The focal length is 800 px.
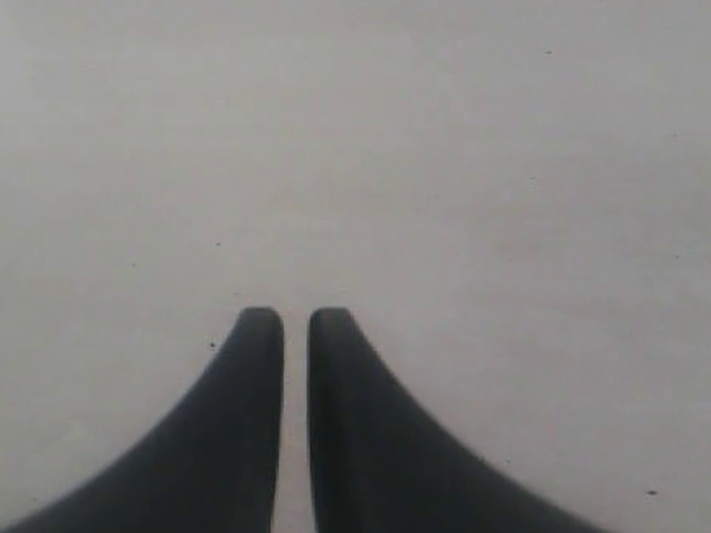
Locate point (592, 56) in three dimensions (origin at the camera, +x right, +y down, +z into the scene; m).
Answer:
(0.159, -0.141, 0.539)

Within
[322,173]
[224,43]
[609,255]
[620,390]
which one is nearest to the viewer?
[620,390]

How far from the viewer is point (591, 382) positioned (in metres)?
0.34

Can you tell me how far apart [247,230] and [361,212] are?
62mm

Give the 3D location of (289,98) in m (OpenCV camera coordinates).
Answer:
(-0.044, -0.113, 0.533)

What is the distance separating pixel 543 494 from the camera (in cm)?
30.2

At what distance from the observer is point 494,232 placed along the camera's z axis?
41.2 centimetres

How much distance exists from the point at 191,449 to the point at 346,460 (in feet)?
0.05

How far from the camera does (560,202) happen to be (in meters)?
0.42

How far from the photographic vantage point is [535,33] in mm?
573

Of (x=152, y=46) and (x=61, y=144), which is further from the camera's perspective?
(x=152, y=46)

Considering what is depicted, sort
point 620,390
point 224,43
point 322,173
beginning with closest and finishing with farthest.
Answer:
point 620,390 → point 322,173 → point 224,43

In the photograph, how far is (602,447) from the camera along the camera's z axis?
1.035ft

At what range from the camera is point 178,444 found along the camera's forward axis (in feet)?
0.25

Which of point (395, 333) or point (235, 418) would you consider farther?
point (395, 333)

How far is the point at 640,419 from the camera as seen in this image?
323 millimetres

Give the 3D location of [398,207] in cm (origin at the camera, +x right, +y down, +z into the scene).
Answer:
(2.3, -3.2, 43.3)

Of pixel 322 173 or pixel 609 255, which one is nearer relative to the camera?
pixel 609 255

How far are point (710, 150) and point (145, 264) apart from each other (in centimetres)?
31.0

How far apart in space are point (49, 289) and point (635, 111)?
0.35 metres

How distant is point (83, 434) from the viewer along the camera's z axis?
1.099ft

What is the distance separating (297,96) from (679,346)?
0.958 ft

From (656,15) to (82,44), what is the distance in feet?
1.44
